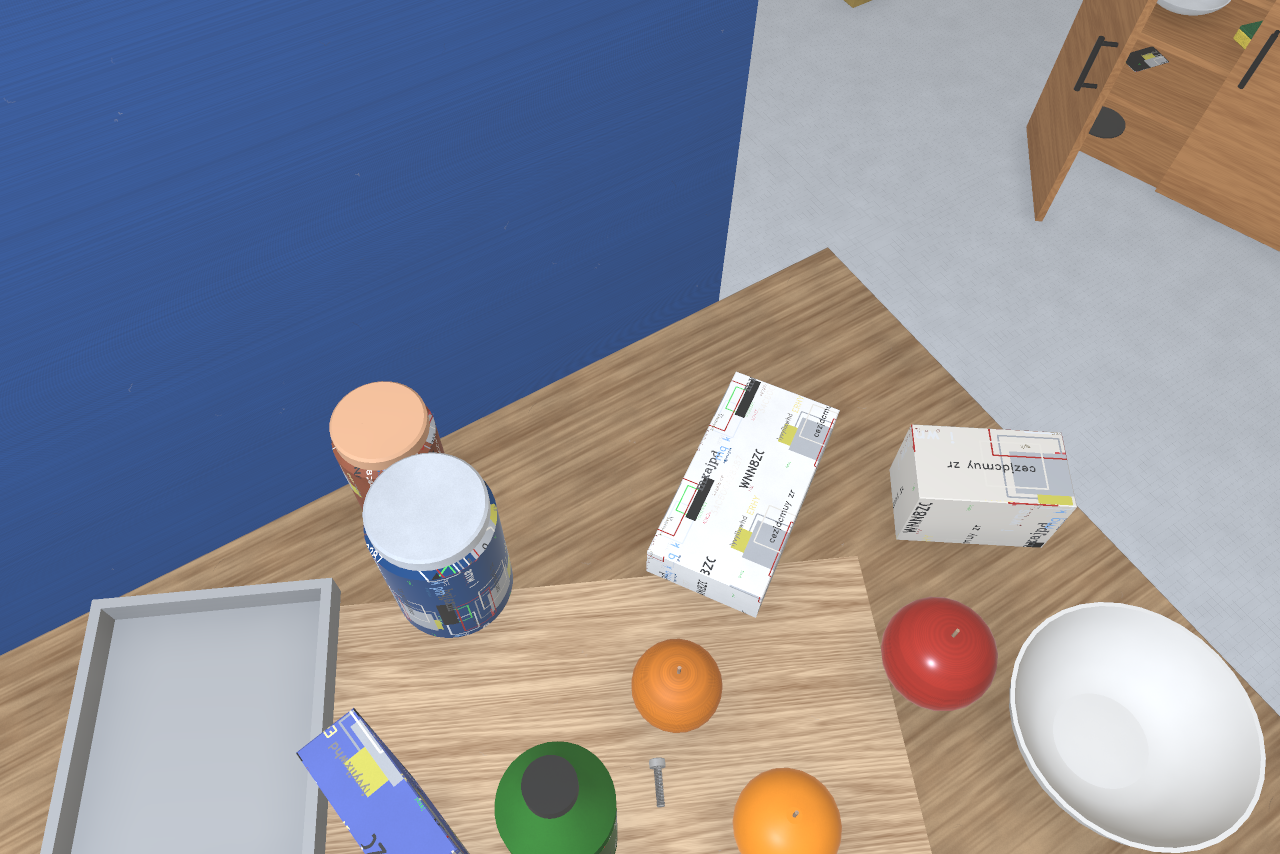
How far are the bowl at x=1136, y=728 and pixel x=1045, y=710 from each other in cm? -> 6.5cm.
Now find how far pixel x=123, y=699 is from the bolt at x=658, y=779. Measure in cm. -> 39.0cm.
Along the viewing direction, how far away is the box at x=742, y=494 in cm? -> 74.9cm.
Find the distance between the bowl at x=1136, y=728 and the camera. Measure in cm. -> 69.3cm.
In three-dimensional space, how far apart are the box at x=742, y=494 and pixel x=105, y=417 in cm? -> 54.5cm.
